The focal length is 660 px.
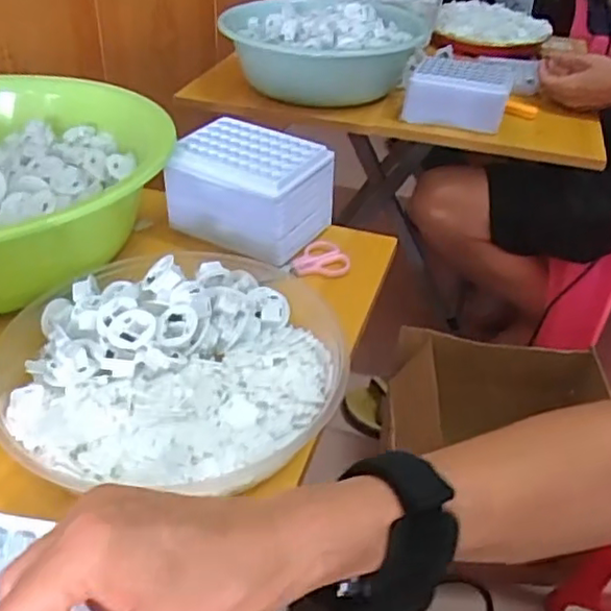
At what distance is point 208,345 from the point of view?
478 millimetres

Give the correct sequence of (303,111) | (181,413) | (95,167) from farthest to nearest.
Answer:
(303,111), (95,167), (181,413)

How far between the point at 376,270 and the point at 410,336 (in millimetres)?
345

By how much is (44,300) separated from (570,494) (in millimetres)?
386

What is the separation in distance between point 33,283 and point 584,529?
49.7 cm

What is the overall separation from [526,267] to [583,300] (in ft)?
0.310

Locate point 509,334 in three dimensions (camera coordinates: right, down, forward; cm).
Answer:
(37.1, 5.1, 121.2)

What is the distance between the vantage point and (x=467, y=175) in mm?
913

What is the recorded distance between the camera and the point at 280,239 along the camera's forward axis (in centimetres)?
57.8

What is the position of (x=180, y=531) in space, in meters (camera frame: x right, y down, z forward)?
(-0.046, 0.082, 0.250)

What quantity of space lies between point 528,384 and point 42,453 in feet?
2.314

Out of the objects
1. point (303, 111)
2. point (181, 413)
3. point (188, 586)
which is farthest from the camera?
point (303, 111)

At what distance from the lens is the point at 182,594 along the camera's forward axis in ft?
0.798

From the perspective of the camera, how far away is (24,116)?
0.672m

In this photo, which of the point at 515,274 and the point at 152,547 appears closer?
the point at 152,547

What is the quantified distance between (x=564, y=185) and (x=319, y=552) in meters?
0.803

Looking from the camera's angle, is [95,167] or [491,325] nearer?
[95,167]

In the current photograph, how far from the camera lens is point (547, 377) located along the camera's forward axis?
36.28 inches

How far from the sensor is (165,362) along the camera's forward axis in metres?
0.451

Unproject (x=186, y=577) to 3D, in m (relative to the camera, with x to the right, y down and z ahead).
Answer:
(-0.043, 0.096, 0.243)

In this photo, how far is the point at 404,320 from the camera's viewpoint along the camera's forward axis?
1181 millimetres

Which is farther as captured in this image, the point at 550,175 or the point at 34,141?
the point at 550,175

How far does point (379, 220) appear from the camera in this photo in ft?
3.869
